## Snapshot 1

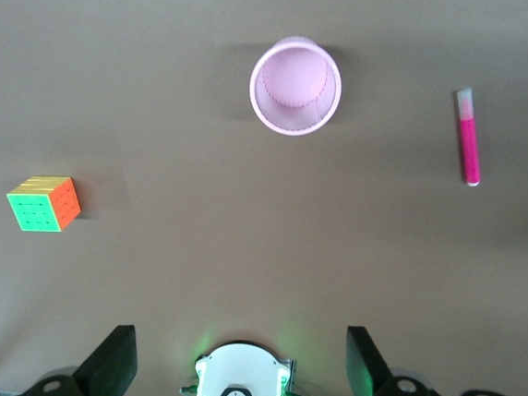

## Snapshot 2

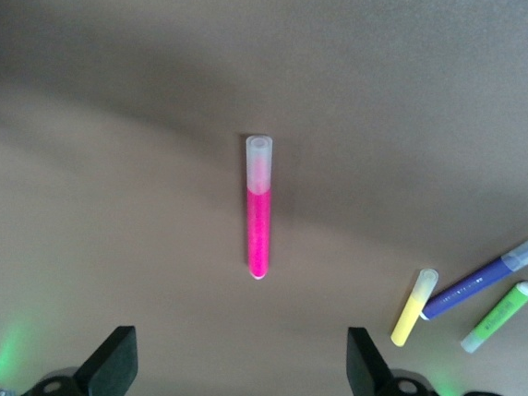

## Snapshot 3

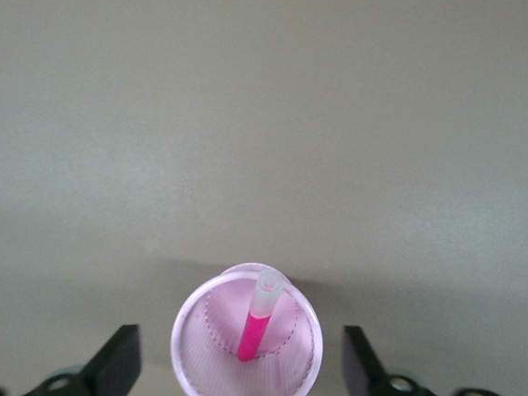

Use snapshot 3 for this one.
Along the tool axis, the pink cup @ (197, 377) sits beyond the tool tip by 6cm.
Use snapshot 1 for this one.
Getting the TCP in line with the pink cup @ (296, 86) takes 5cm to the right and 19cm up.
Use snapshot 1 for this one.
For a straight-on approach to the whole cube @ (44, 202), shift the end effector 29cm to the left and 5cm up.
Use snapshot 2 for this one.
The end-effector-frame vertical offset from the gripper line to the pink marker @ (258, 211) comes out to 6cm up.
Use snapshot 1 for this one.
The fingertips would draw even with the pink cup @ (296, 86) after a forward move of 29cm.
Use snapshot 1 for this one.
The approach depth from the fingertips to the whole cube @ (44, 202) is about 33cm.
